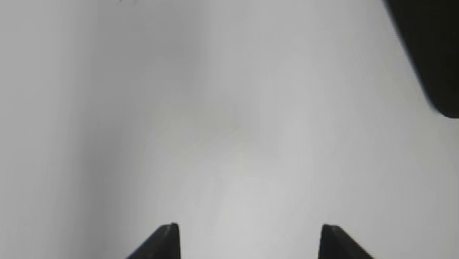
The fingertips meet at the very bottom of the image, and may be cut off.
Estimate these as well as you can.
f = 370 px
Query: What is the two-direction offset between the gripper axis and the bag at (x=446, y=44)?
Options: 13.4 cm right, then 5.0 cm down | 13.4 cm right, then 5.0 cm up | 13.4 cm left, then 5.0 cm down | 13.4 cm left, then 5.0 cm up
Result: 13.4 cm right, then 5.0 cm up
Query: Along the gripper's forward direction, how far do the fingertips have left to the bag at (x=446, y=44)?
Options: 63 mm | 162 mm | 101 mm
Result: 162 mm
